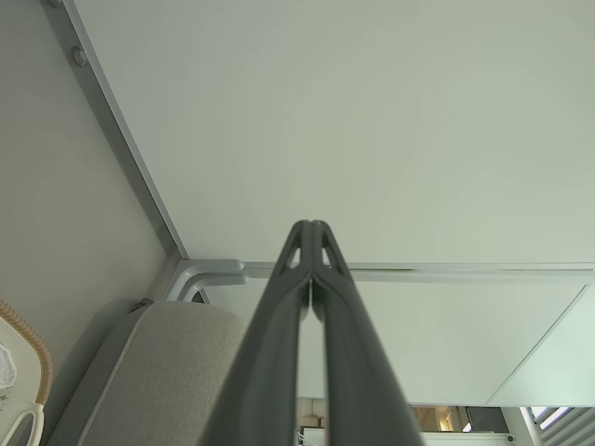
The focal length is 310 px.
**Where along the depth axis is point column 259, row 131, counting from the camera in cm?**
59.8 centimeters.

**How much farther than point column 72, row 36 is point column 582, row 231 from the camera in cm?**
12.3 centimeters.

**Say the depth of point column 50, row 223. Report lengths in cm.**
53.1 centimeters.

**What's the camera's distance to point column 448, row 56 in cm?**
47.0 centimeters.

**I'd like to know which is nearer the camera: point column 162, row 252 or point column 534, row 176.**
Point column 534, row 176.

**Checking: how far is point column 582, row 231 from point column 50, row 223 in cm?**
112.3 centimeters.

